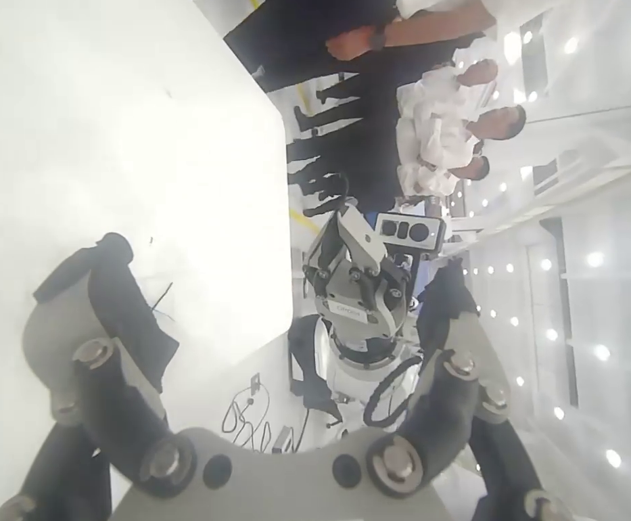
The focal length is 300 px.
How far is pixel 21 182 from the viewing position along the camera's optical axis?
0.225 m

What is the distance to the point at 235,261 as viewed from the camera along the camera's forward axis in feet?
1.819

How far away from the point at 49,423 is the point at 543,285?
21.602ft

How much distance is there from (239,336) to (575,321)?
604.6cm

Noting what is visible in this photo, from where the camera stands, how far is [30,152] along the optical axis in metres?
0.232

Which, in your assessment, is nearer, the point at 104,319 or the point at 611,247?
the point at 104,319

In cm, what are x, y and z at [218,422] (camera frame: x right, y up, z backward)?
(-52.3, -85.2, -156.1)

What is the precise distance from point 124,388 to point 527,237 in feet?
22.475

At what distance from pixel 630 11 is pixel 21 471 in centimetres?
590.2

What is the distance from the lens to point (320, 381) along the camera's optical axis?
2.385 metres

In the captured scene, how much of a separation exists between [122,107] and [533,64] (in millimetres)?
6351

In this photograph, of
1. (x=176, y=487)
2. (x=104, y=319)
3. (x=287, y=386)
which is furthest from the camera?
(x=287, y=386)

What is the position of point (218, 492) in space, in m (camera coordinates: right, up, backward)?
(-0.018, -0.042, -0.053)

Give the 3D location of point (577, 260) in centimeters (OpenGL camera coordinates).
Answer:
(393.9, 1.3, -499.9)

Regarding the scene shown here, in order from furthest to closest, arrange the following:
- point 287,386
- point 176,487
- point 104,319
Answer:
1. point 287,386
2. point 104,319
3. point 176,487

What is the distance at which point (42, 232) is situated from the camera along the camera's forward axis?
0.786 ft

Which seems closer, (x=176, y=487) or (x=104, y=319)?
(x=176, y=487)

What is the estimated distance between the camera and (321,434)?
319.0cm

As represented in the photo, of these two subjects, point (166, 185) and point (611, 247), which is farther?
point (611, 247)

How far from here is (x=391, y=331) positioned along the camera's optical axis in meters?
0.244

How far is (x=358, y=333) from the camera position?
0.861 ft

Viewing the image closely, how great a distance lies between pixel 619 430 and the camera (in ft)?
14.064

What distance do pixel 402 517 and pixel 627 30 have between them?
5.743 m
